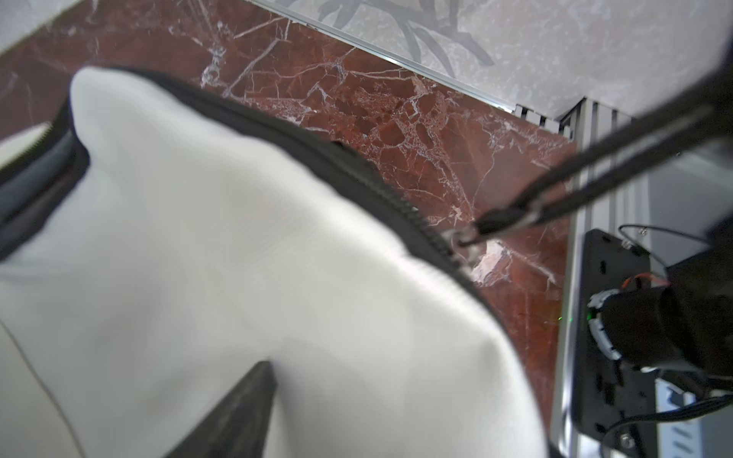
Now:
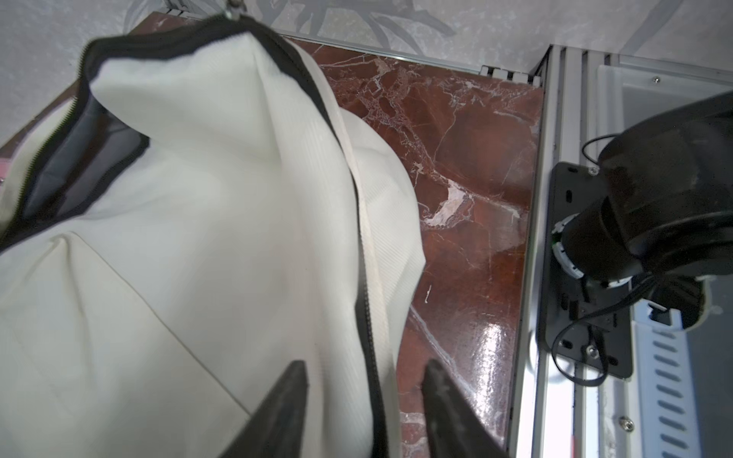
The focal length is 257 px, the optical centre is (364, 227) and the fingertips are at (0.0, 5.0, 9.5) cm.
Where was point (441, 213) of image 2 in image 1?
[480, 269]
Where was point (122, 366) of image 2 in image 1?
out of view
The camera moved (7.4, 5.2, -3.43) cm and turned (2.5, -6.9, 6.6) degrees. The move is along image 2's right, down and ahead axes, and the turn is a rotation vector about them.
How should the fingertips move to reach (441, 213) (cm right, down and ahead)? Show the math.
Same point in image 1: (480, 269)
Lens distortion: small
Without the rotation = (480, 269) rotated by (-2.5, 6.9, -6.6) degrees = (526, 267)
Parallax in x = 526 - 441 = 85 px
Pixels from centre = 526 - 364 = 162 px
Depth = (focal length * move right - pixels from centre * move ahead) / parallax = (257 * 7.4 - 162 * (-3.43)) / 85 = (1901.8 - (-555.66)) / 85 = 2457.46 / 85 = 28.9 cm
Right of the camera = (x - centre x) * depth / focal length = (441 - 364) * 28.9 / 257 = 8.7 cm
Down from the camera = (y - centre y) * depth / focal length = (213 - 227) * 28.9 / 257 = -1.6 cm
Offset = (right, down, depth) - fingertips = (8.7, -1.6, 28.9) - (0.0, 5.0, 9.5) = (8.7, -6.6, 19.4) cm
Would the fingertips close on that exact spot? no
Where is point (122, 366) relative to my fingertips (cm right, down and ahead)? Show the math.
Same point in image 1: out of view, so can't triangulate
Depth ≈ 14.8 cm
Right of the camera ≈ -14.0 cm
Down from the camera ≈ 7.5 cm
Offset = (right, down, depth) - fingertips = (-14.0, 7.5, 14.8) - (0.0, 5.0, 9.5) = (-14.0, 2.5, 5.3) cm
Would the fingertips close on that exact spot? no
